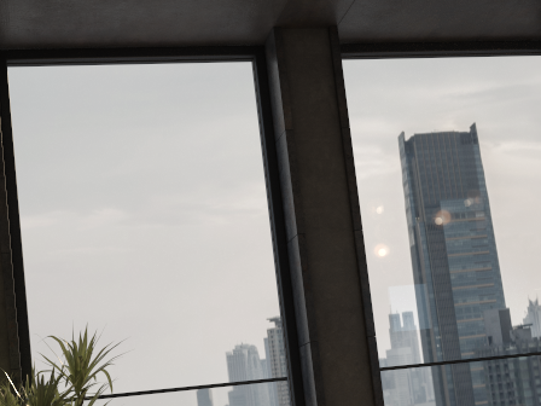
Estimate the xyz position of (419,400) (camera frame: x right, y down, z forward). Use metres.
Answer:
(0.87, 1.15, 6.13)

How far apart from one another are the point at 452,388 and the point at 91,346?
2.32 metres

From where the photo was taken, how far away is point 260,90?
20.8 feet

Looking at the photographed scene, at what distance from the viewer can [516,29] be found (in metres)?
6.62

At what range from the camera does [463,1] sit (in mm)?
6113

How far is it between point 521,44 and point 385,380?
231 centimetres

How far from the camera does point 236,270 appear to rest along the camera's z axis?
6.08 metres

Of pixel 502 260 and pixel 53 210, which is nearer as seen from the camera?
pixel 53 210

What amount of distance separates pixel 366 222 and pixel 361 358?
0.89 meters

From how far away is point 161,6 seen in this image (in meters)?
5.75

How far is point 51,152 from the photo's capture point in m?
6.02

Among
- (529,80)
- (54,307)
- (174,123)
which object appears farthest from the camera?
(529,80)

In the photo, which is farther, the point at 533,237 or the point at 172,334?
the point at 533,237

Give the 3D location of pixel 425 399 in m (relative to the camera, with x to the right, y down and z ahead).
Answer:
(0.91, 1.14, 6.13)

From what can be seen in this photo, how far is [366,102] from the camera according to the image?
21.4 ft

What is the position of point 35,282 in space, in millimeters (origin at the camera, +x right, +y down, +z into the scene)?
(-1277, 433, 5826)

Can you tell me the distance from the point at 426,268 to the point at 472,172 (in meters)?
0.69

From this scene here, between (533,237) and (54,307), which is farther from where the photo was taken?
(533,237)

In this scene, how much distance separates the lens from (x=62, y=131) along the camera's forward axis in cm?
607

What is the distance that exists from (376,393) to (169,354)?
3.81ft

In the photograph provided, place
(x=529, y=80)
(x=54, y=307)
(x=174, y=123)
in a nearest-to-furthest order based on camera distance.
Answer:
(x=54, y=307) → (x=174, y=123) → (x=529, y=80)

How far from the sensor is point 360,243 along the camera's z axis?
5.96 m

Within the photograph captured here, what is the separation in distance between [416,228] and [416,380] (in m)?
0.91
